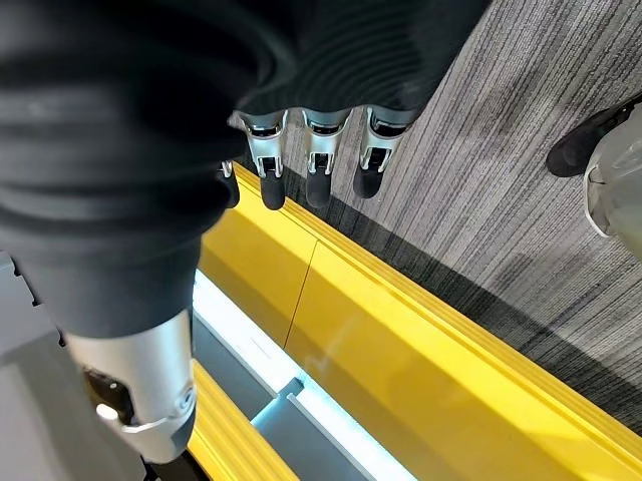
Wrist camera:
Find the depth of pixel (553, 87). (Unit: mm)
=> Approx. 485 millimeters
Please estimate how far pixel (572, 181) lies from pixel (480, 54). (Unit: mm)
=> Approx. 257 millimeters
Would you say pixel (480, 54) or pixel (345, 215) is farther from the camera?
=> Pixel (345, 215)
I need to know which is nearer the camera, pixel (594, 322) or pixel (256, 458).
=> Pixel (256, 458)
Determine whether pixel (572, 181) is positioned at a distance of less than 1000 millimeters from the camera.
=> Yes
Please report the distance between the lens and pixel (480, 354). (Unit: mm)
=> Approx. 497 millimeters
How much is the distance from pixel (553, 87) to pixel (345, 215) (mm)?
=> Approx. 468 millimeters
